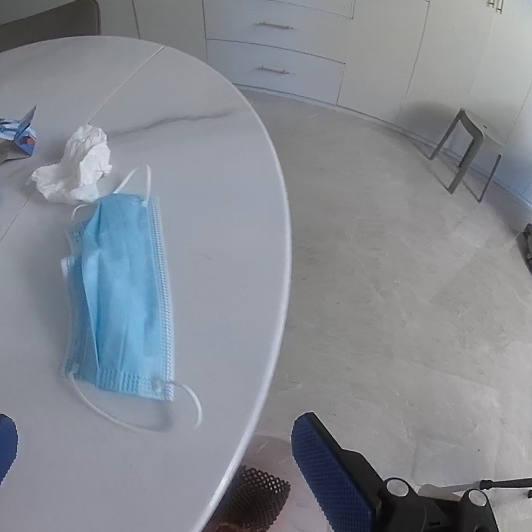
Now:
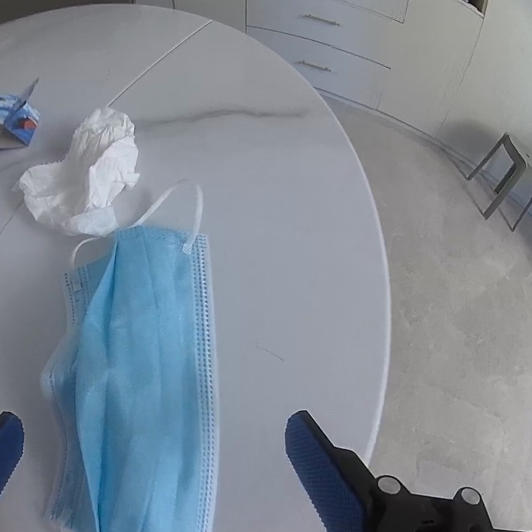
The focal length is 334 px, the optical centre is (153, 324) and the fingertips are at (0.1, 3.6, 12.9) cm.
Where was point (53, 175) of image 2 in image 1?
[53, 172]
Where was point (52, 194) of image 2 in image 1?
[54, 183]
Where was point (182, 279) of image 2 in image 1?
[141, 219]
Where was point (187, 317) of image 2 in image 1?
[146, 238]
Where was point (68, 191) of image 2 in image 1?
[65, 180]
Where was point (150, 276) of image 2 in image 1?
[121, 213]
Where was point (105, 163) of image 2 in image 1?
[89, 159]
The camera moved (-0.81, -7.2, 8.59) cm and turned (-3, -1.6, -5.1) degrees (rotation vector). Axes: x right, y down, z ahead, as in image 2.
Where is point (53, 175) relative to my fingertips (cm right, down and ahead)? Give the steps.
Same point in image 1: (53, 172)
Lens distortion: too large to triangulate
Depth ≈ 19.6 cm
Right of the camera ≈ -6.6 cm
Down from the camera ≈ -9.7 cm
Offset = (right, down, depth) − fingertips = (-6.6, -9.7, 19.6) − (0.1, 3.6, 12.9) = (-6.7, -13.3, 6.7) cm
Is that point where the fingertips would close? no
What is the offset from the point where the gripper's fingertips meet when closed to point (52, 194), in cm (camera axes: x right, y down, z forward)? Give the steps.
Same point in image 1: (54, 183)
Lens distortion: too large to triangulate
Depth ≈ 18.7 cm
Right of the camera ≈ -6.2 cm
Down from the camera ≈ -8.0 cm
Offset = (right, down, depth) − fingertips = (-6.2, -8.0, 18.7) − (0.1, 3.6, 12.9) = (-6.3, -11.6, 5.8) cm
Is that point where the fingertips would close? no
